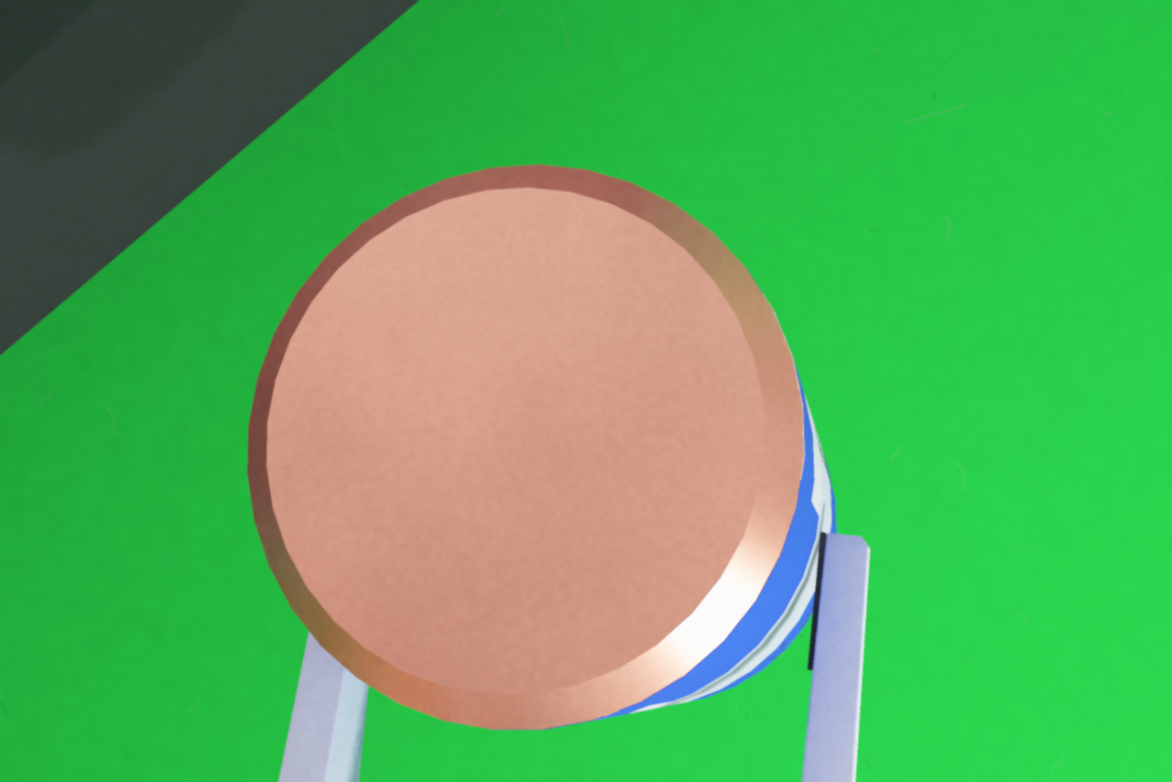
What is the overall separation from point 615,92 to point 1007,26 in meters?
0.12

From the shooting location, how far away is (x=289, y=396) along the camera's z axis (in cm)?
18.9

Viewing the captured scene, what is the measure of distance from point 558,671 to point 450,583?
1.6 centimetres

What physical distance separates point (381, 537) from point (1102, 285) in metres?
0.35

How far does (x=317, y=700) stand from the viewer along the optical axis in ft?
0.78

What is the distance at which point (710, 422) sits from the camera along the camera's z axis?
17.9 cm

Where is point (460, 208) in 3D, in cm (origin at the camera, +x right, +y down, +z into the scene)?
(-1.5, -2.1, 18.9)

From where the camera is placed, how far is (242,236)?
1.583ft

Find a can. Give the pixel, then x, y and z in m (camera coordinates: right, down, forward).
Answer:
(538, 455), at (-0.005, 0.007, 0.182)

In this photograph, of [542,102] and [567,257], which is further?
[542,102]

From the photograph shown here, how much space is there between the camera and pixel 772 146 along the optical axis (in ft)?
1.59

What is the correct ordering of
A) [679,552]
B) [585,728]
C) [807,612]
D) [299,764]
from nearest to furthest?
1. [679,552]
2. [299,764]
3. [807,612]
4. [585,728]

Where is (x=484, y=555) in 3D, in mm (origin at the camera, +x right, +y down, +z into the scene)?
(-11, 18, 182)

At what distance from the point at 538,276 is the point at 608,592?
0.04 metres

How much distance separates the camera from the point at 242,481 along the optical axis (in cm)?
47.6

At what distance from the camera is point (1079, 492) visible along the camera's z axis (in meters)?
0.48

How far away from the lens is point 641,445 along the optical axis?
0.592 ft

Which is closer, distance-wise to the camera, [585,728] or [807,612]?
[807,612]
